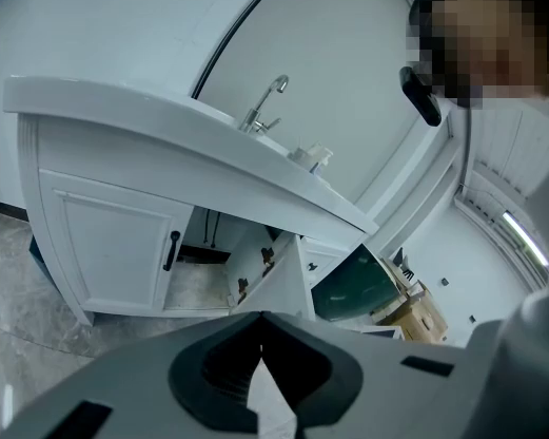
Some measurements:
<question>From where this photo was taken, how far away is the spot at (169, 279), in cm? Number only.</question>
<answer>33.5</answer>
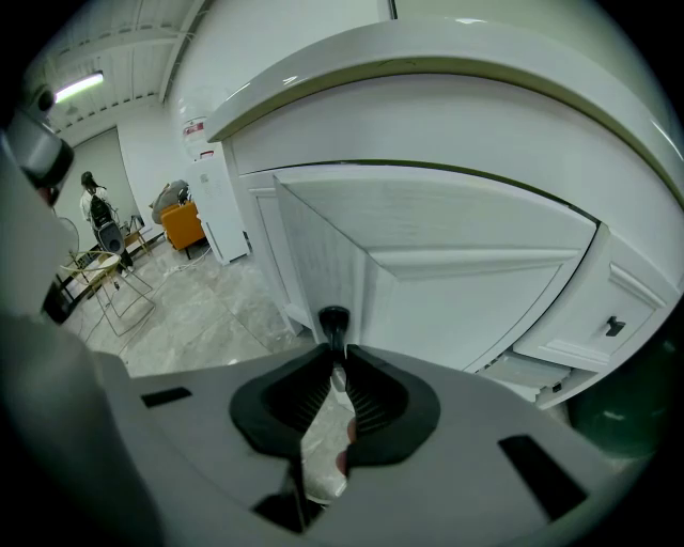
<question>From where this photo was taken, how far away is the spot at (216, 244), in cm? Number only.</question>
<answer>110.5</answer>
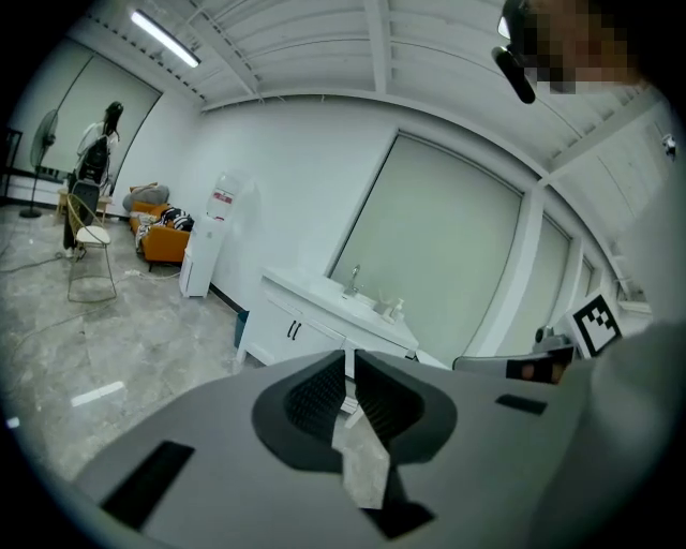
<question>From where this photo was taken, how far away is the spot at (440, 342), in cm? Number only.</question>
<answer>135.0</answer>
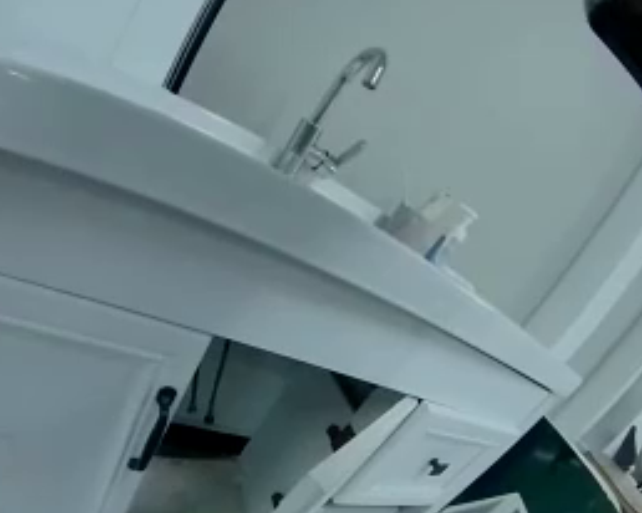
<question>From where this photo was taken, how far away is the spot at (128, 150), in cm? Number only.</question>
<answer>20.3</answer>
